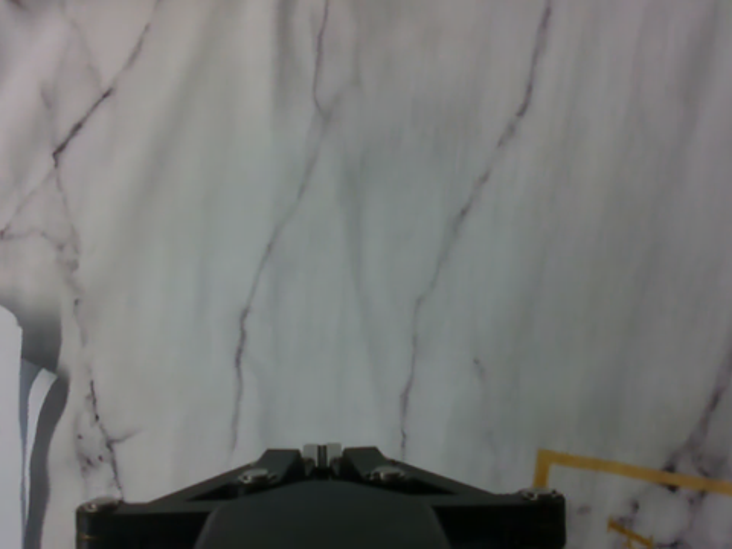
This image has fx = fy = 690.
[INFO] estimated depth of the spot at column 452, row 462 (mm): 308
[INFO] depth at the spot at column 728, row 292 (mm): 262
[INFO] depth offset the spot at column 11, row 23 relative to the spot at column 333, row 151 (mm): 49
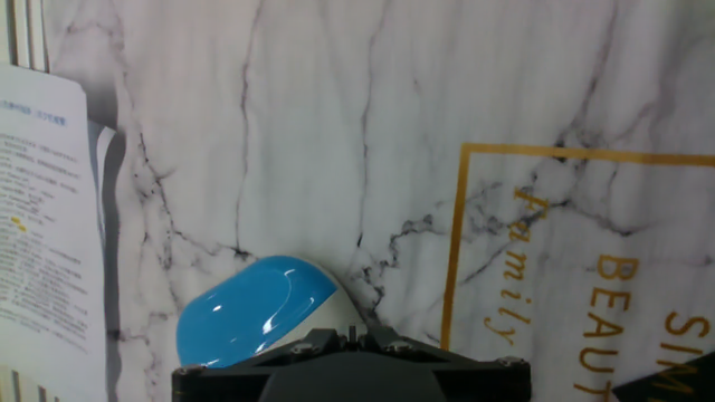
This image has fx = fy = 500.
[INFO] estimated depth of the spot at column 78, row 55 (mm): 378
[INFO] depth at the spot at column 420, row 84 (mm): 282
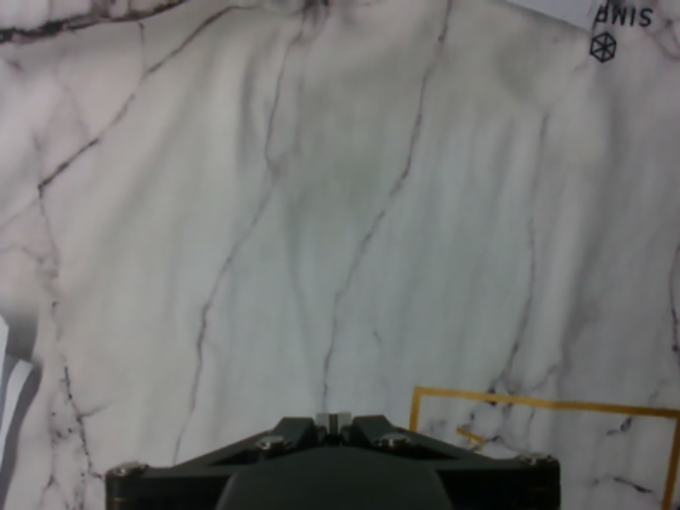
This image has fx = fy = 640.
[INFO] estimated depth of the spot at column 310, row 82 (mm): 408
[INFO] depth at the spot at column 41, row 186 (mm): 430
